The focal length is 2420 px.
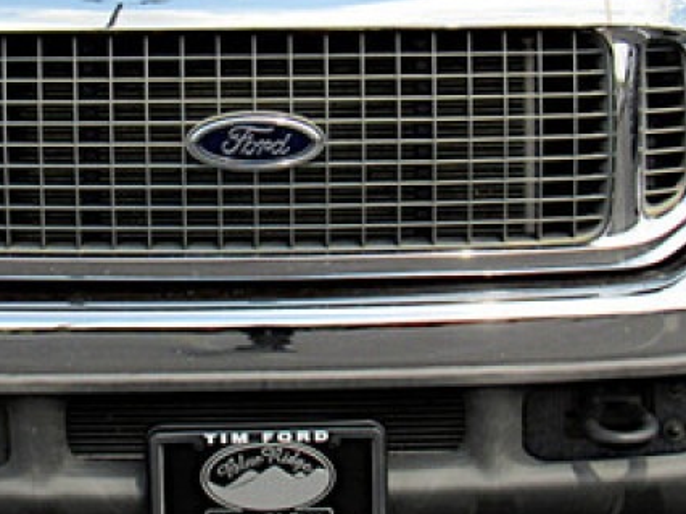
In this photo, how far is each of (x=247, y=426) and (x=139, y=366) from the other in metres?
0.17

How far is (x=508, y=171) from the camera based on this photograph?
11.0 ft

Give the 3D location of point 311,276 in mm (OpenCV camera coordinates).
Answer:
(-43, 26, 3318)

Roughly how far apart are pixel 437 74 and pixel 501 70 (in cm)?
9

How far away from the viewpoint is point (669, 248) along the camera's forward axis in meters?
3.38

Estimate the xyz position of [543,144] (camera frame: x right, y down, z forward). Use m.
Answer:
(0.28, -0.16, 3.36)

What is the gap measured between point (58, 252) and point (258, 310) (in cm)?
30

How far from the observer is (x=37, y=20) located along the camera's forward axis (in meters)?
3.27

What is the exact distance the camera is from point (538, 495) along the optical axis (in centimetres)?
331

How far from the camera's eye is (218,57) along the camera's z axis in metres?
3.29

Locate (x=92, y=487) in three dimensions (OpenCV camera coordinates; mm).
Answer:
(-338, 311, 3271)

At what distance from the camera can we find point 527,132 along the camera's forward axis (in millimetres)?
3344

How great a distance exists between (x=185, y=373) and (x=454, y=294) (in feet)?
1.27

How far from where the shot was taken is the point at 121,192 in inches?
132

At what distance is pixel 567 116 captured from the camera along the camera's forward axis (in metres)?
3.34

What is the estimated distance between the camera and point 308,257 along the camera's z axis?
3321mm

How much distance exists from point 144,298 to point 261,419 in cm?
23

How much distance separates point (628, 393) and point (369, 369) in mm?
372
